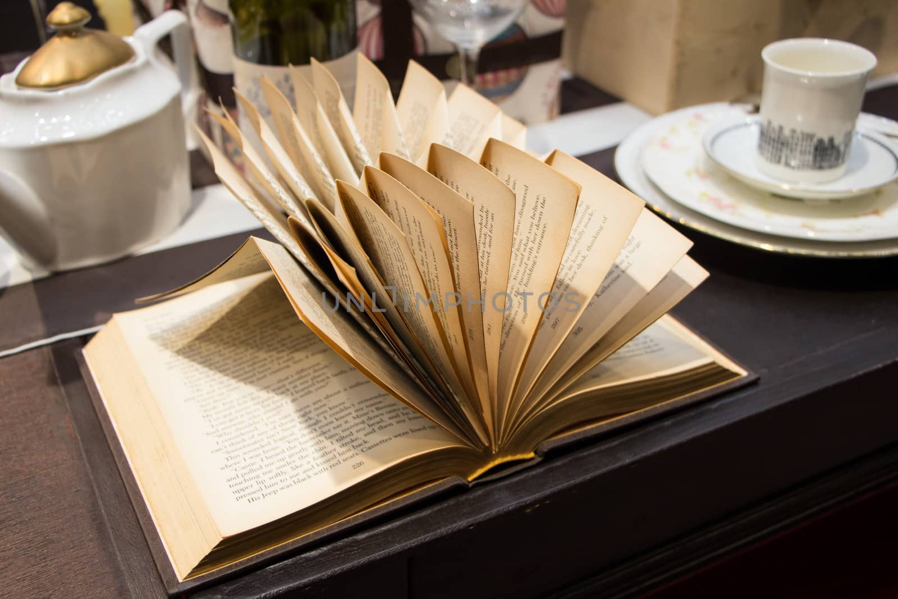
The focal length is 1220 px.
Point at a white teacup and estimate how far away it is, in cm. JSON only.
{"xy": [811, 108], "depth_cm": 68.3}
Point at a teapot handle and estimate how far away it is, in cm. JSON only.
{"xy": [178, 45], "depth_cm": 76.3}
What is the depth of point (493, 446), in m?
0.551
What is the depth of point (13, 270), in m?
0.699
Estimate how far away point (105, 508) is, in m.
0.548
